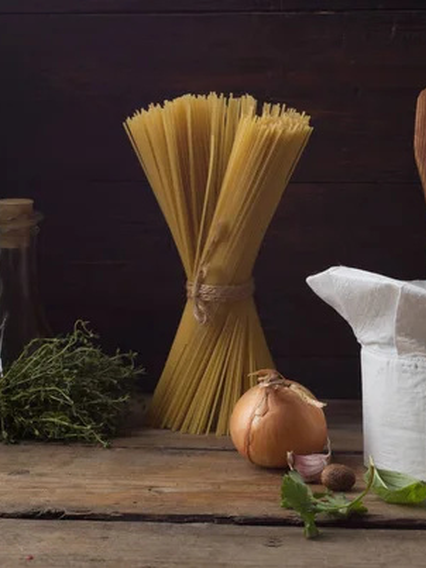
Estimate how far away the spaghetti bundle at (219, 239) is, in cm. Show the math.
Edge pixels: (195, 94), (225, 435)
True span ≈ 37.0 cm
Apparent span = √((225 − 195)² + (435 − 94)²) = 342 px
Focal length ≈ 1260 px
Depth = focal length × true span / apparent span = 1260 × 37.0 / 342 = 136.3 cm
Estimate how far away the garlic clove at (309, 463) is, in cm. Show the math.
Edge pixels: (289, 469), (328, 438)
True span ≈ 4.8 cm
Apparent span = √((328 − 289)² + (469 − 438)²) = 50 px
Depth = focal length × true span / apparent span = 1260 × 4.8 / 50 = 121.0 cm
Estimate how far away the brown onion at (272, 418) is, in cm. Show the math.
Edge pixels: (271, 369), (271, 469)
True span ≈ 9.8 cm
Apparent span = 469 − 369 = 100 px
Depth = focal length × true span / apparent span = 1260 × 9.8 / 100 = 123.5 cm
